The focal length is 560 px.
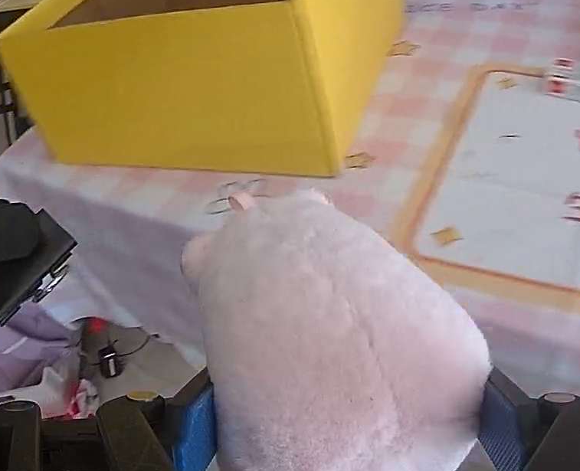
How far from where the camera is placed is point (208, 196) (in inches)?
14.41

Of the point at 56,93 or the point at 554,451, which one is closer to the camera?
the point at 554,451

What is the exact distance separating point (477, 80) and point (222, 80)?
7.62 inches

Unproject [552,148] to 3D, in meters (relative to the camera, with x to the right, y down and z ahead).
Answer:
(0.164, -0.055, 0.330)

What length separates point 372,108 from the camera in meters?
0.395

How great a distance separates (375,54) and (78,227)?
27.1cm

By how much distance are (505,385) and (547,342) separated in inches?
6.23

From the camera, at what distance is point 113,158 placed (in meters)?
0.406

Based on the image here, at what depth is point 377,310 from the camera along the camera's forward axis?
118 millimetres

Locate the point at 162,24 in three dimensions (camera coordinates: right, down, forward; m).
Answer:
(-0.073, -0.117, 0.300)

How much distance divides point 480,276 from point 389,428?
18.8 centimetres

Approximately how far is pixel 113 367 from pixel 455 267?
1065mm

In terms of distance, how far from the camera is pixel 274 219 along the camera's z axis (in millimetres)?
146

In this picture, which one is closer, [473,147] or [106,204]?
[473,147]

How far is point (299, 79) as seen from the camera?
0.989 feet

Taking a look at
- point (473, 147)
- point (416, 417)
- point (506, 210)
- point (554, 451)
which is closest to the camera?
point (554, 451)

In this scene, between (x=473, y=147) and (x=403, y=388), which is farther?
(x=473, y=147)

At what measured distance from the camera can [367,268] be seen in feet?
0.413

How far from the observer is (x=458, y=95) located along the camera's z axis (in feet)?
1.266

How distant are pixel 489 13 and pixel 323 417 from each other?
46.0 centimetres

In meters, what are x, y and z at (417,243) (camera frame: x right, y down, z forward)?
(0.068, 0.004, 0.303)

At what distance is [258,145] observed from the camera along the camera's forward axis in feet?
1.149

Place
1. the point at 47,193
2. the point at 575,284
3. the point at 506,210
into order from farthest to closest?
the point at 47,193, the point at 506,210, the point at 575,284
